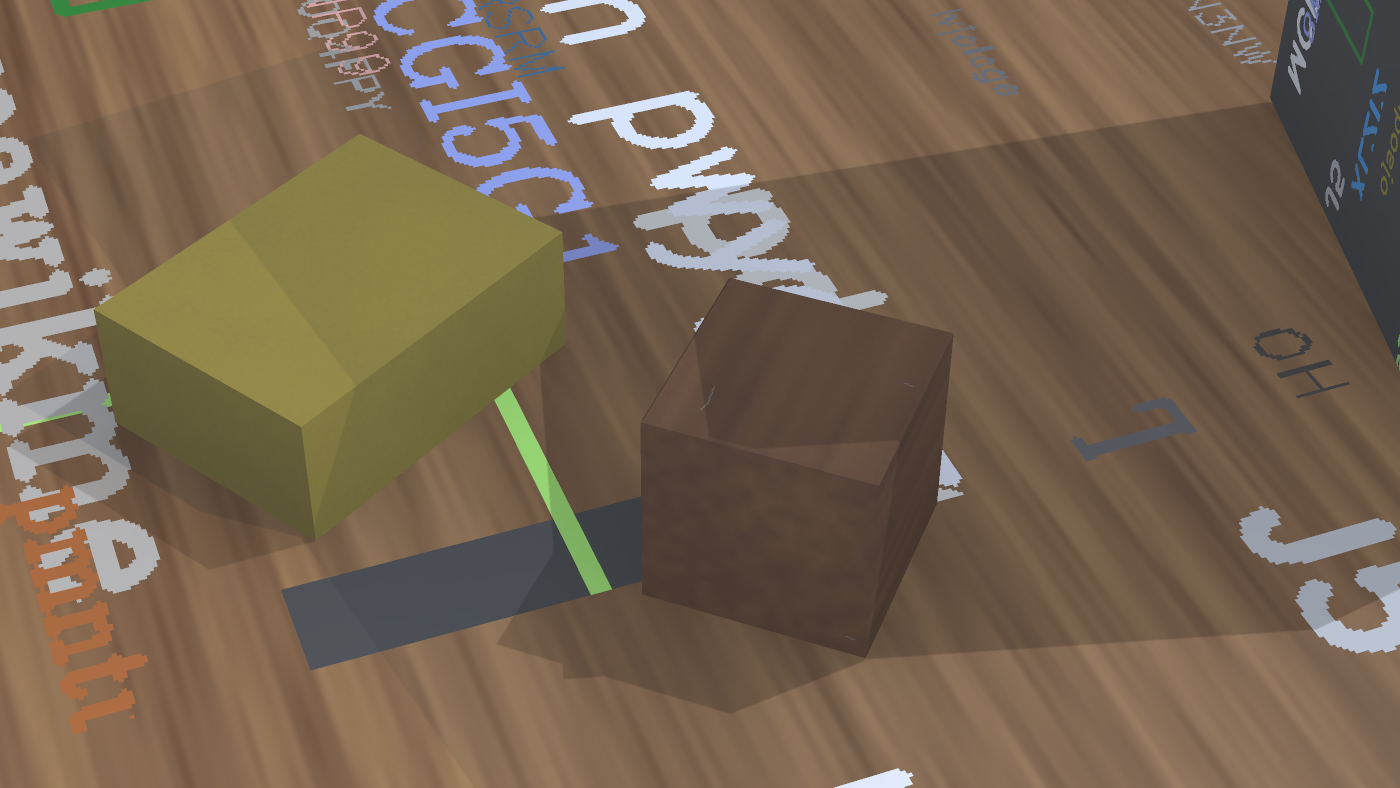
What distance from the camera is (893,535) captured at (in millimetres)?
313

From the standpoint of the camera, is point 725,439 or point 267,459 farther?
point 267,459

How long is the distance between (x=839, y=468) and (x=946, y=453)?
0.167ft

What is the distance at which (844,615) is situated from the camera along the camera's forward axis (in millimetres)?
312

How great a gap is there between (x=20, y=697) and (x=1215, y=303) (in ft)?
0.590

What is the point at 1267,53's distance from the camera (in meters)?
0.422

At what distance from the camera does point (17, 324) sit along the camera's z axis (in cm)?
36.5

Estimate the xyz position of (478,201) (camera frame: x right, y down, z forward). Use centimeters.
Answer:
(-3.1, -2.7, 35.5)

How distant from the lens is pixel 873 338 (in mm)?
316

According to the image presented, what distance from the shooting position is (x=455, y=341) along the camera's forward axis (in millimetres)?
339

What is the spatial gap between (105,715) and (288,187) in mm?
86

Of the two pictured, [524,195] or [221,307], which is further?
[524,195]

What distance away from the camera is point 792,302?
32.2 centimetres

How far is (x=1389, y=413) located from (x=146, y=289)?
0.571 feet

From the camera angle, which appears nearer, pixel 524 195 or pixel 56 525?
pixel 56 525

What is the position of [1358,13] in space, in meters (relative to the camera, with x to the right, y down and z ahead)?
(0.097, -0.056, 0.367)

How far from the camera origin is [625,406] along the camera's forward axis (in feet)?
1.156
